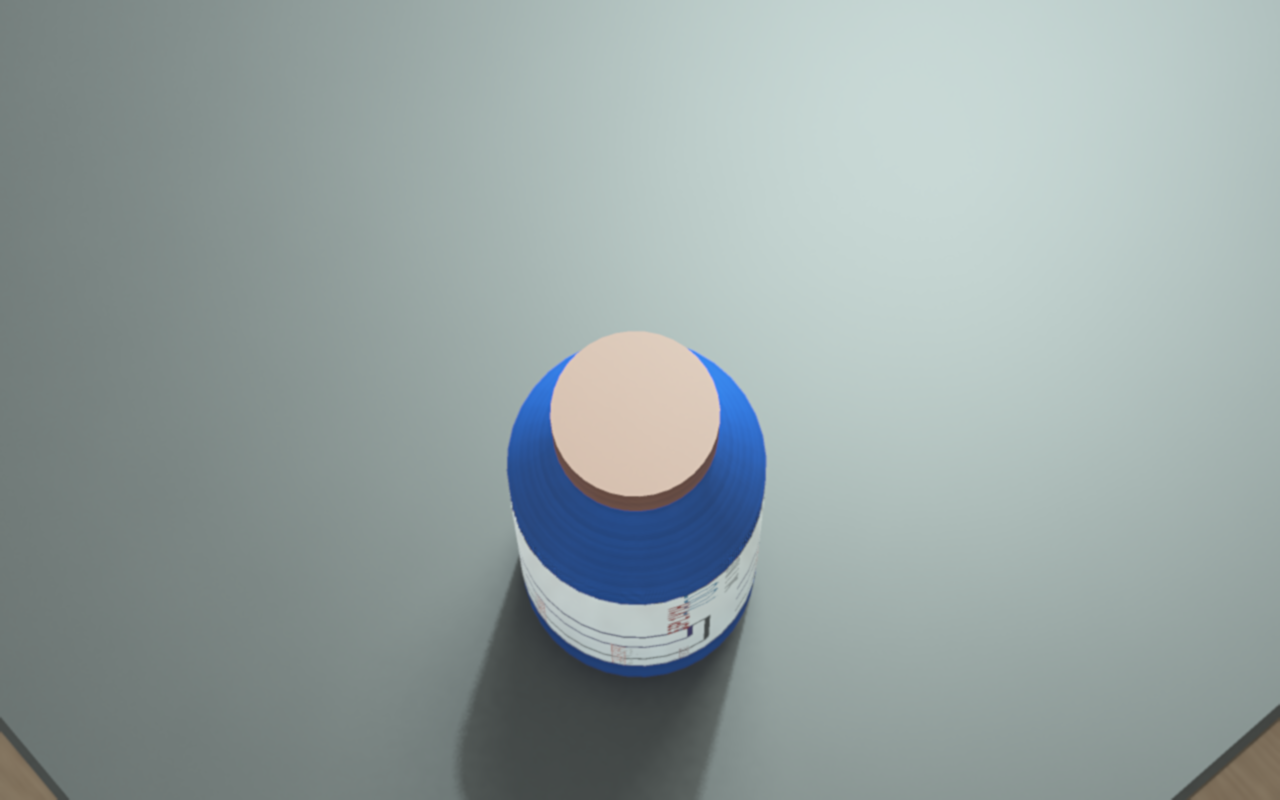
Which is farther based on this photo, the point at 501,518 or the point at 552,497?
the point at 501,518

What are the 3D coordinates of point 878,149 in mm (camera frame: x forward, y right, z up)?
(912, 51, 53)

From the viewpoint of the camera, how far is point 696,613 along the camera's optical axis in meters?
0.831

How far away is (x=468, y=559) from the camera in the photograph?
2.929ft

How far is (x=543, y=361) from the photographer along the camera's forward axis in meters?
0.902

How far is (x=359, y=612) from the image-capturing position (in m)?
0.890

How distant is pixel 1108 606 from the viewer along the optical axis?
2.919 feet

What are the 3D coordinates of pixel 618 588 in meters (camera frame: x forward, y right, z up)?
(0.793, -0.004, -0.035)

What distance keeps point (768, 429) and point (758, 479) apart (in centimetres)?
10.5

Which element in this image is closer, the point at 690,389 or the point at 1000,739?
the point at 690,389

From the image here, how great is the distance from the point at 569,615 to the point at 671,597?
0.041m

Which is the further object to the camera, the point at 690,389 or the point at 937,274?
the point at 937,274

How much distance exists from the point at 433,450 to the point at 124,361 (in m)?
0.068

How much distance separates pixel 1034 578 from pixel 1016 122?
0.099 m

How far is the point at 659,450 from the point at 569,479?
0.025 m

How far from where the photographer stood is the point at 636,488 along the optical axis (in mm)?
754

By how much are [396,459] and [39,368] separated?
0.078 m

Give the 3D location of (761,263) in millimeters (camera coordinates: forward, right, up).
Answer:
(907, 26, 29)

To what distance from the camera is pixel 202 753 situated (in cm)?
88.4

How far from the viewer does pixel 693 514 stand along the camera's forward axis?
0.778m

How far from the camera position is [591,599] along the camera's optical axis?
80.9cm
